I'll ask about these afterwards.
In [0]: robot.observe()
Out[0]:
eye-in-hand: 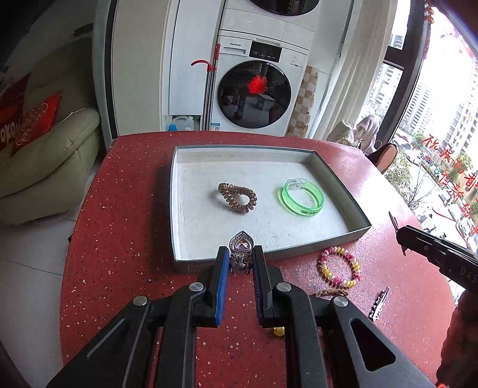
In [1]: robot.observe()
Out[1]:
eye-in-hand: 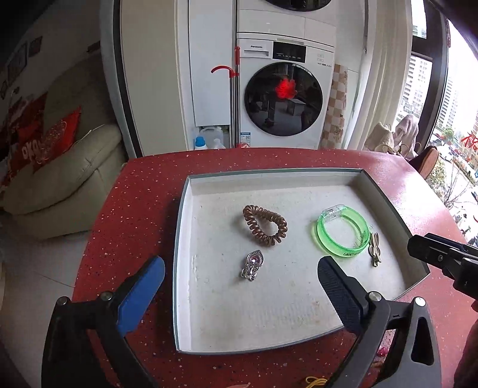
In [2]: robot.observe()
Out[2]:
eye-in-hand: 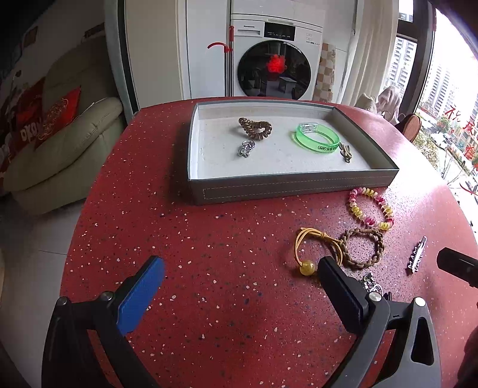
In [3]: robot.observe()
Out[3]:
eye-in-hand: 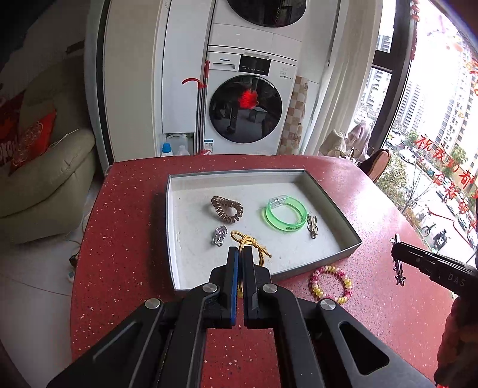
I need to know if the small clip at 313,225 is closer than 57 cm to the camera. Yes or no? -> yes
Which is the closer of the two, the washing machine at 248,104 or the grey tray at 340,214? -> the grey tray
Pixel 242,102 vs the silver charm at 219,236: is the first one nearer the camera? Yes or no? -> no
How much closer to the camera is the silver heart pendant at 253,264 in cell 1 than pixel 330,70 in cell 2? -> 79.3 cm
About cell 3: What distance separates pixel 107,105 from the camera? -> 63.0 cm
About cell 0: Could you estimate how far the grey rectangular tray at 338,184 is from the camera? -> 31.8 cm
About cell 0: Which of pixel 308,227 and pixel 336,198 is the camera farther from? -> pixel 336,198
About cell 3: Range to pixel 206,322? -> 6.2 cm
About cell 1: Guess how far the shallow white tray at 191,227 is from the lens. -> 22.6 cm
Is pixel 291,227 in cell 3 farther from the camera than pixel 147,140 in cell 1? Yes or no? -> no
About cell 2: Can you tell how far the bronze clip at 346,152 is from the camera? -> 25.7 cm
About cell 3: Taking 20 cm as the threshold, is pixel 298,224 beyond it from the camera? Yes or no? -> yes
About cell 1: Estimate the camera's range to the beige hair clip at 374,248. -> 19.2 cm
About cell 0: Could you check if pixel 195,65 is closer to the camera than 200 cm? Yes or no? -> yes
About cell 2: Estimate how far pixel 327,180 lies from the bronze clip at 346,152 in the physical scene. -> 11.6 cm
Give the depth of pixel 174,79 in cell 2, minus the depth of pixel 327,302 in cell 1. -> 56.2 cm
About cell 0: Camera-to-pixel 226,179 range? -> 30.8 cm
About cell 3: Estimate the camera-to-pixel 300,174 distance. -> 40.1 cm
